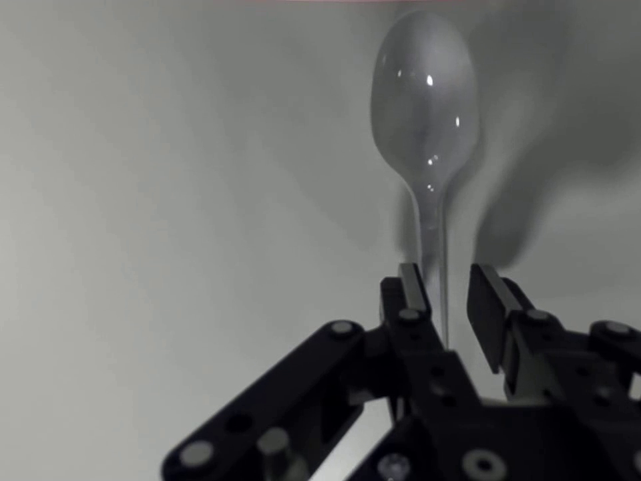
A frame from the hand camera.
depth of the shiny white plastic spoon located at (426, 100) Around 5.8 inches.
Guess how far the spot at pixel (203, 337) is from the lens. I'd say 7.9 inches.
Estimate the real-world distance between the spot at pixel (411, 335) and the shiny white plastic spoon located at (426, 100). I'd say 3.1 inches.
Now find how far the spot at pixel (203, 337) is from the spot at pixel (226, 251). Close to 1.6 inches.
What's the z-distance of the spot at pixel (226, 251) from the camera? It's 7.4 inches away.
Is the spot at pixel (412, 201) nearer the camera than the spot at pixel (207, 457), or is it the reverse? The spot at pixel (207, 457) is in front.
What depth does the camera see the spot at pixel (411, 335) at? I'd estimate 4.4 inches.
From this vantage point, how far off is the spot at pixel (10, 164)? It's 7.8 inches away.
